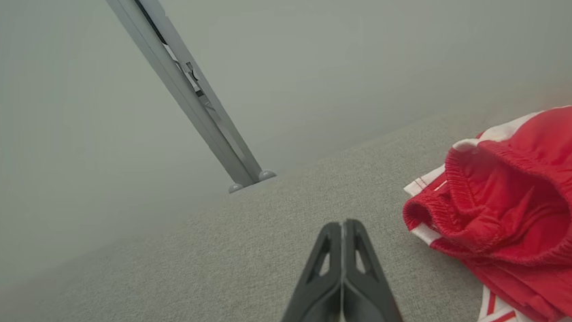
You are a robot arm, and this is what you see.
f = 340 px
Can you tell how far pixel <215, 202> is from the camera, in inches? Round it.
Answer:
19
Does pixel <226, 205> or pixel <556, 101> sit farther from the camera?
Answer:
pixel <226, 205>
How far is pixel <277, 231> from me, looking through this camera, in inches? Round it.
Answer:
13
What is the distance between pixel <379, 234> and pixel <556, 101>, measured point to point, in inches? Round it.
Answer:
10
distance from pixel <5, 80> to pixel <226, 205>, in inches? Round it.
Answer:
22
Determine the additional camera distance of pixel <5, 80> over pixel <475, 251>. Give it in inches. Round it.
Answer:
22
